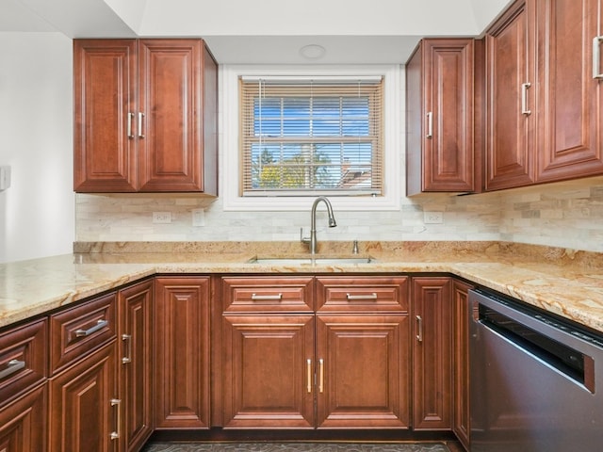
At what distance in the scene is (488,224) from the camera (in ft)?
7.91

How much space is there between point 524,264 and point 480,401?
76 cm

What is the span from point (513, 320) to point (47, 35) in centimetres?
298

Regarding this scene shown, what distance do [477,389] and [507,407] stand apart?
0.25m

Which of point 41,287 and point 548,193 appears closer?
point 41,287

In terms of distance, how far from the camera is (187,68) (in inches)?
80.0

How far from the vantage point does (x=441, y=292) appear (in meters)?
1.79

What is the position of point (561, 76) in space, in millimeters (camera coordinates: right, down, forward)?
(1002, -576, 1386)

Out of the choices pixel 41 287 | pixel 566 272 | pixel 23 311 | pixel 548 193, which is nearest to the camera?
pixel 23 311

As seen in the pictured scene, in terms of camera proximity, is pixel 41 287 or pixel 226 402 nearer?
pixel 41 287

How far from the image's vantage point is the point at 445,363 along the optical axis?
1.79m

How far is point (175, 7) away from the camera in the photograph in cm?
198

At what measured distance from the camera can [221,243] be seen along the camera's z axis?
239cm

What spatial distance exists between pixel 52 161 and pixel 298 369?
1.98m

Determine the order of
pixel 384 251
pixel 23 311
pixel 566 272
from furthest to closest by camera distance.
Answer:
1. pixel 384 251
2. pixel 566 272
3. pixel 23 311

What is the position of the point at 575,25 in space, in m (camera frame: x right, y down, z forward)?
(1.00, -0.73, 1.31)

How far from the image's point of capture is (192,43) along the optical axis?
2025mm

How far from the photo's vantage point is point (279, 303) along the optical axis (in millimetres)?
1799

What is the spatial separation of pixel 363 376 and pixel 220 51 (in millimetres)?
2021

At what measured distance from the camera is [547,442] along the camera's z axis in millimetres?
1042

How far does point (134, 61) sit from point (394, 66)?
5.29 feet

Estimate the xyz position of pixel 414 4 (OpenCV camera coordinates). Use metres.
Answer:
(0.62, -1.23, 1.99)

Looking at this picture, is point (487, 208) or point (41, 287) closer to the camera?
point (41, 287)
